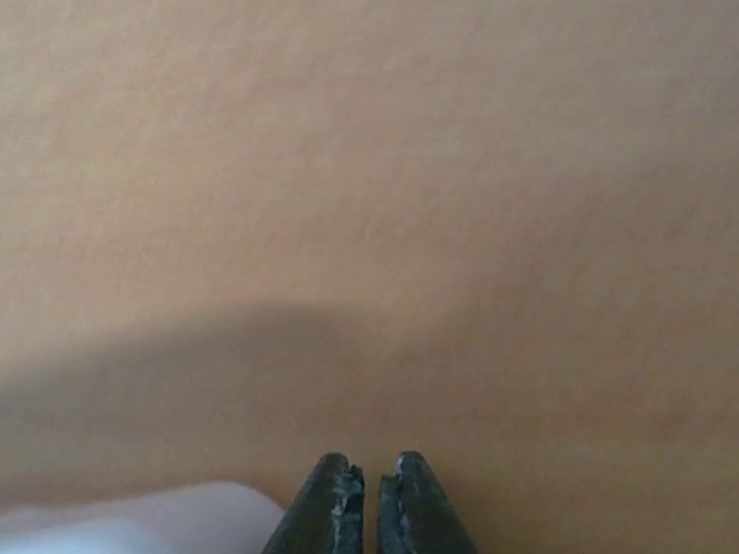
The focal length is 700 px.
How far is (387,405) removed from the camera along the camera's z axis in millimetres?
101

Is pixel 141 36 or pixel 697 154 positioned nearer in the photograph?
pixel 697 154

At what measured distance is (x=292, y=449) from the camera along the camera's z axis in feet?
0.35

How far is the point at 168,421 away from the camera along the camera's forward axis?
0.12m

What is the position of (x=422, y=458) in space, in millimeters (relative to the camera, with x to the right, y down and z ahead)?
(7, 25, 98)

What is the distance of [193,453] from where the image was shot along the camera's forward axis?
116 mm

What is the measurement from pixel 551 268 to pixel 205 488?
6.5cm

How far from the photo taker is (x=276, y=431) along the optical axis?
109 millimetres

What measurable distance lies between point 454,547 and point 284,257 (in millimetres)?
55

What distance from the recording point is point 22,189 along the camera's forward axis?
0.14 m

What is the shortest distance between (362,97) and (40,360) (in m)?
0.08

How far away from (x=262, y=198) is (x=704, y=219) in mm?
64

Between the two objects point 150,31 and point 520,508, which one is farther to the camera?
point 150,31

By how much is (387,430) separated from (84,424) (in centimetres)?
6.0

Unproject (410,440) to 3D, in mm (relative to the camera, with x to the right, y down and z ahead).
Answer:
(6, 23, 99)

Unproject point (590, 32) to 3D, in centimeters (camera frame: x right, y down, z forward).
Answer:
(2.9, -3.2, 9.0)

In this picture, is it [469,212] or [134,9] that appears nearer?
[469,212]

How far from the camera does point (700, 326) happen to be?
8.4 centimetres

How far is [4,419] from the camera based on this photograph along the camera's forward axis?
0.444 ft

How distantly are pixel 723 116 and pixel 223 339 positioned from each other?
7.9 centimetres

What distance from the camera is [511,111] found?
94 millimetres
